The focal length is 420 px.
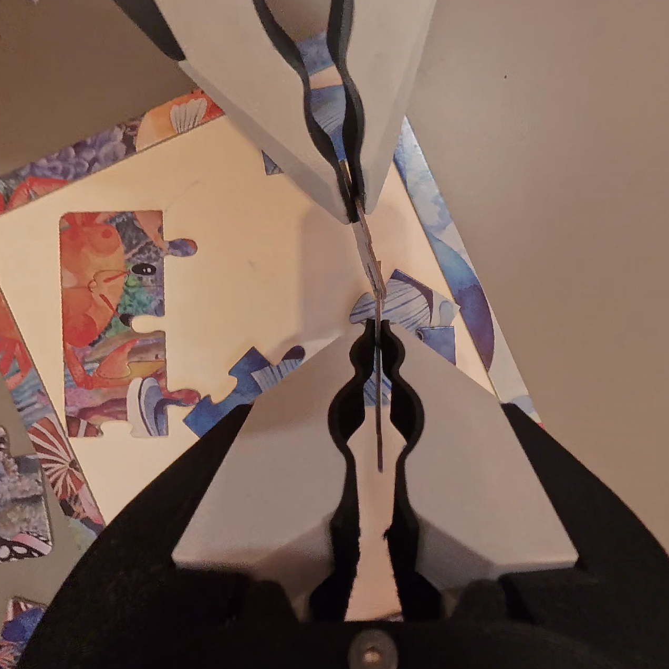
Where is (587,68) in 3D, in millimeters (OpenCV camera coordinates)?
(115, -118, 188)

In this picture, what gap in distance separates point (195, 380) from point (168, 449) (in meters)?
0.03

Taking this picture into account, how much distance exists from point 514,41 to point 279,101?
146 millimetres

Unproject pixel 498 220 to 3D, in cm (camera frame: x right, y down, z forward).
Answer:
(7.5, -5.1, 18.9)

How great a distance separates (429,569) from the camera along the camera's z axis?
6.8 centimetres

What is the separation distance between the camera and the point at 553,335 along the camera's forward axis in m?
0.18

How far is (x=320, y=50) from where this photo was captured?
20.3cm

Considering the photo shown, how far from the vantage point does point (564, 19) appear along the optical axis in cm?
19.0

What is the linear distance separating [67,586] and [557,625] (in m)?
0.07

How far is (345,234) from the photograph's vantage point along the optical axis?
19.7 cm

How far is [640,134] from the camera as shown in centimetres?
18.3

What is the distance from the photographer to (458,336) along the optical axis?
0.19 meters

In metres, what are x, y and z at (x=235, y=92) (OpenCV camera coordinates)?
(-0.022, -0.056, 0.107)

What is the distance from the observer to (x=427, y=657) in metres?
0.05

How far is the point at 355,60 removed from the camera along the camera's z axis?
0.10m
